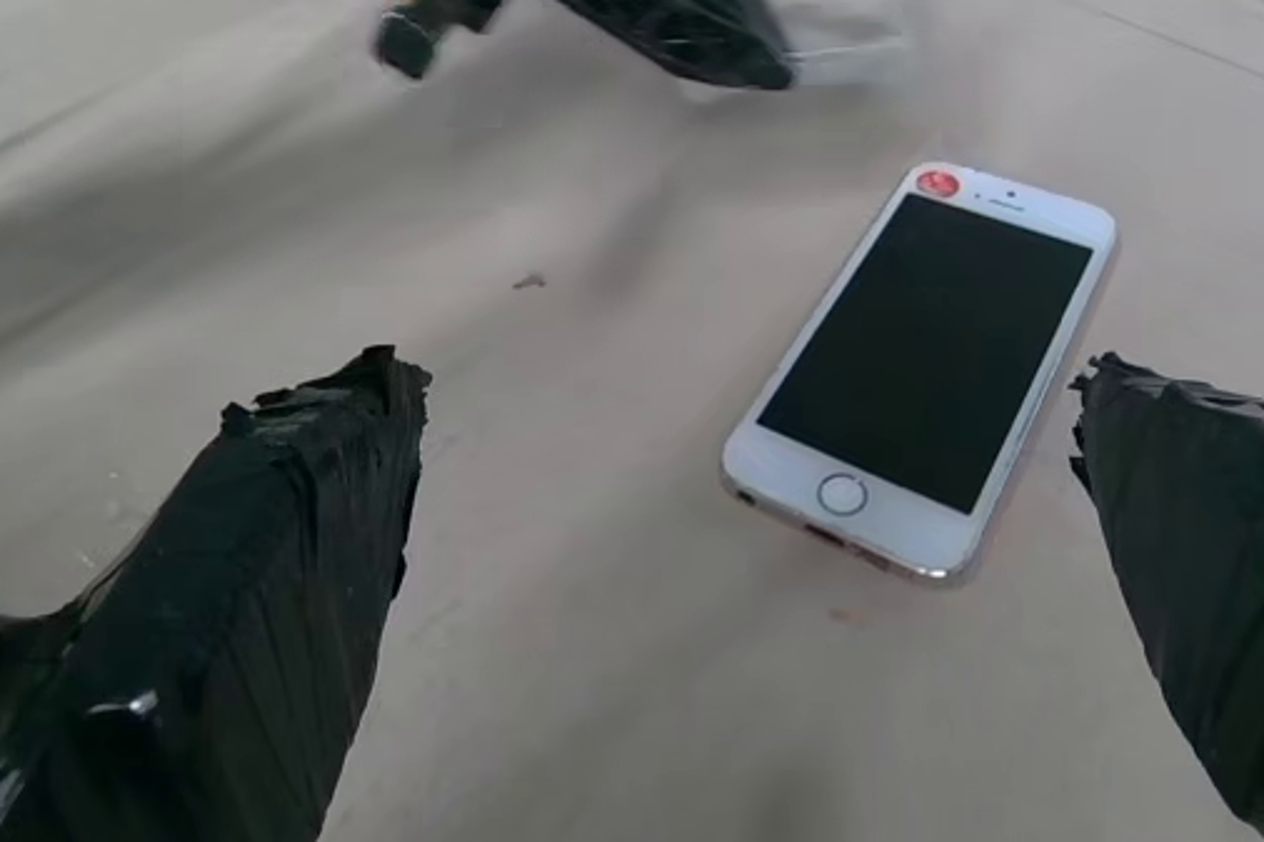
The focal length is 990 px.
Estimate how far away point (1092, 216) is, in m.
0.242
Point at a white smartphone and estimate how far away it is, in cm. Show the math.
Location: (880, 438)
Endpoints: (819, 307), (1037, 407)
Apparent size = sqrt((1037 - 819)^2 + (407 - 307)^2) = 240 px
Physical size ≈ 5.3 cm
Distance = focal length * physical size / apparent size = 990 * 5.3 / 240 = 21.9 cm
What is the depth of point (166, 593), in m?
0.060
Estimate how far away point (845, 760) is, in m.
0.171
